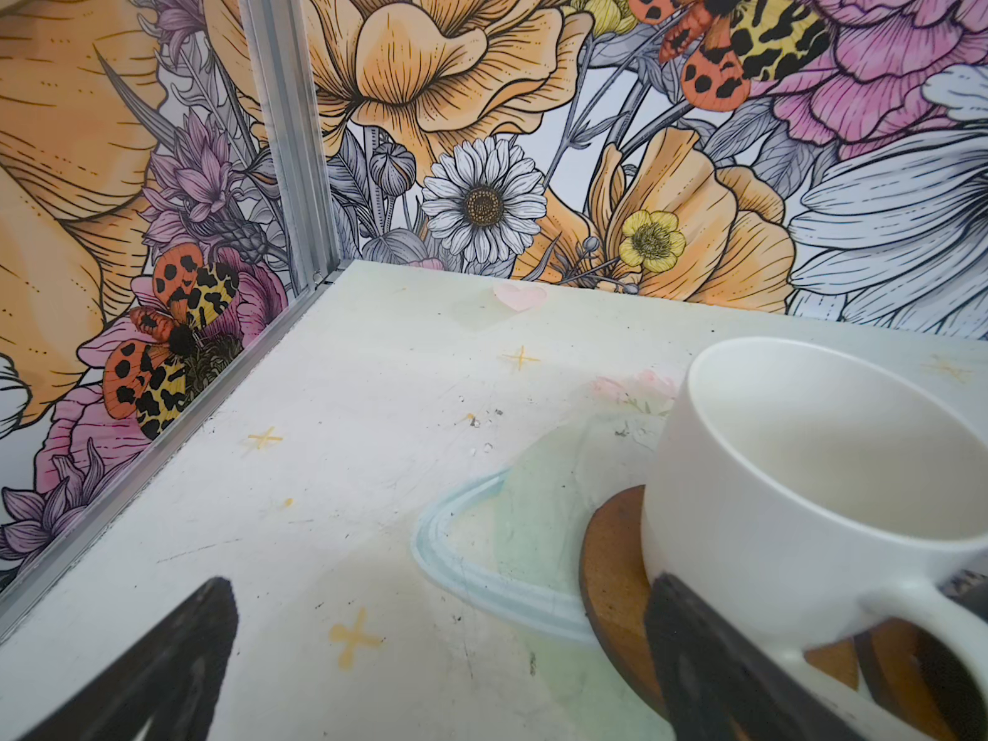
How far away does the white cup near (903,489) sit from the point where this was shot (inches)? -> 5.4 in
What left-right shift would put the TCP in line with the white cup near (903,489) (inches)? -> right by 5.8 in
